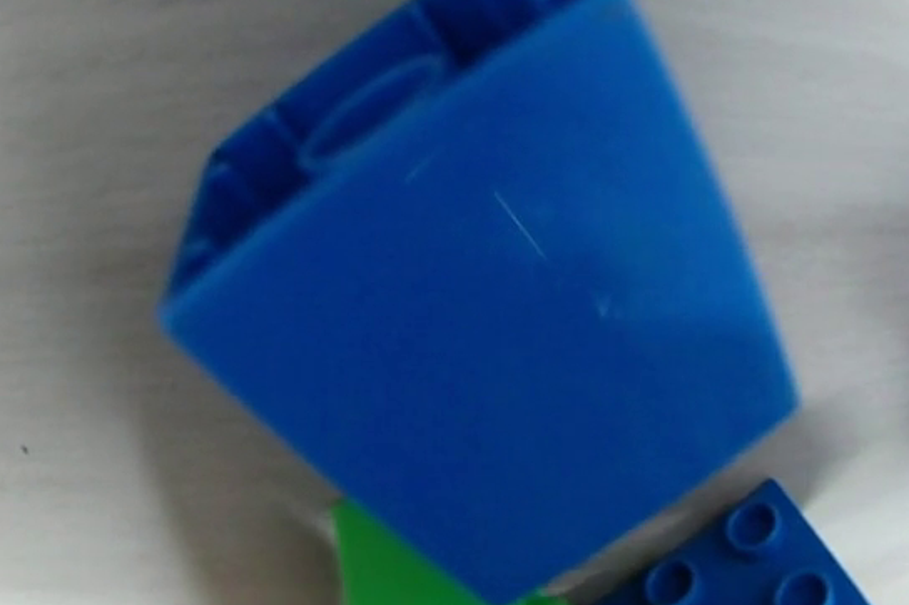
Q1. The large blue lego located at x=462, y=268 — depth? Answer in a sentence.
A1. Along the camera's viewing axis, the large blue lego located at x=462, y=268 is 39 mm out.

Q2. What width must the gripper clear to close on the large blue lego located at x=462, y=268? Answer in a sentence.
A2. Side to side, the width of the large blue lego located at x=462, y=268 is about 30 mm.

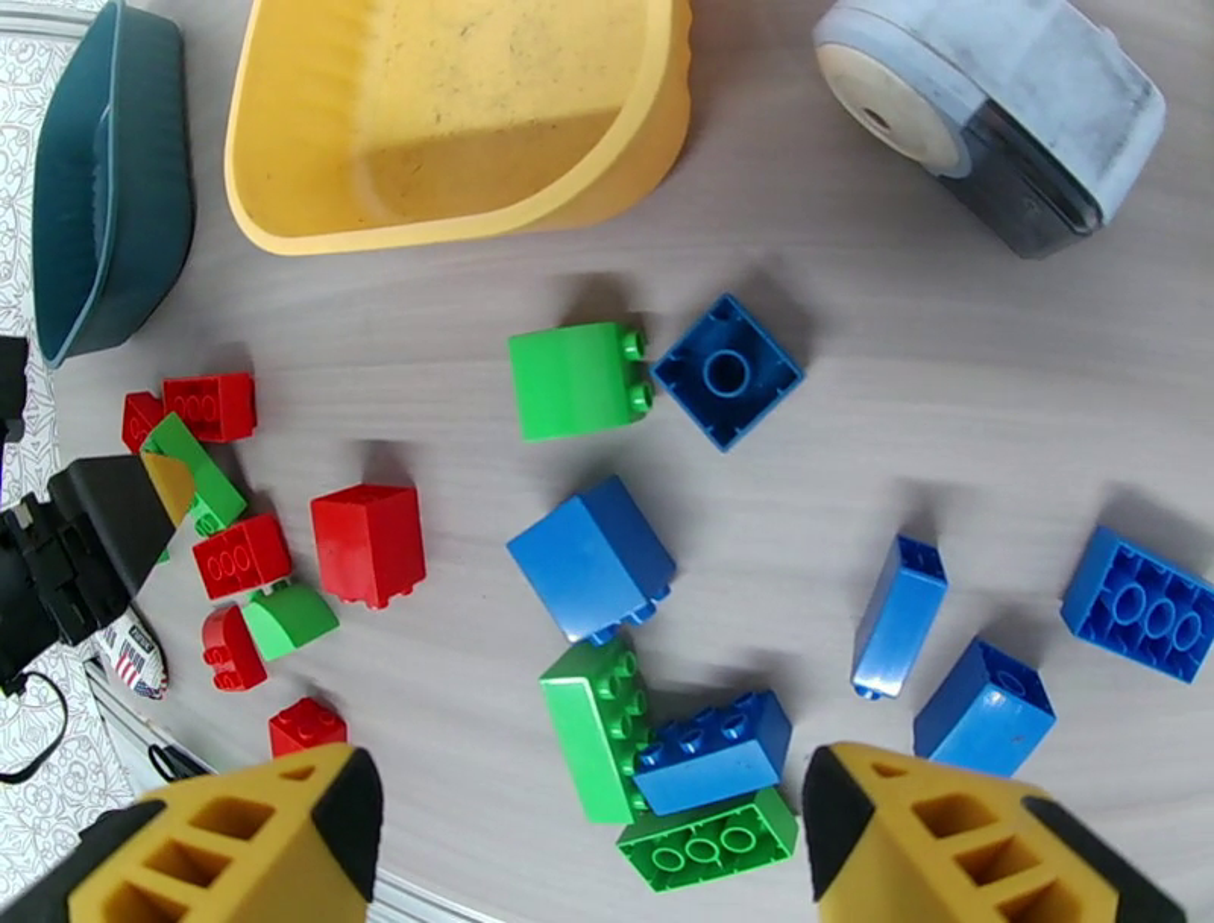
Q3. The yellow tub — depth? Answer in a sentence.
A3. Along the camera's viewing axis, the yellow tub is 216 mm out.

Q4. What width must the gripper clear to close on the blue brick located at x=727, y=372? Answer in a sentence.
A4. Side to side, the width of the blue brick located at x=727, y=372 is about 31 mm.

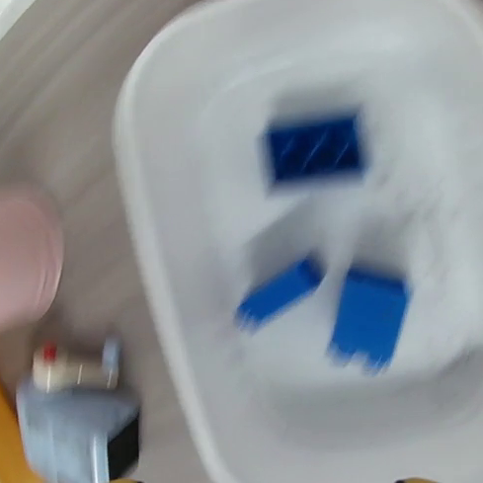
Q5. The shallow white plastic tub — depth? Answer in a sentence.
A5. Along the camera's viewing axis, the shallow white plastic tub is 236 mm out.

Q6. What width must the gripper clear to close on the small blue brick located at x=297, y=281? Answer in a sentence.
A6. Side to side, the width of the small blue brick located at x=297, y=281 is about 15 mm.

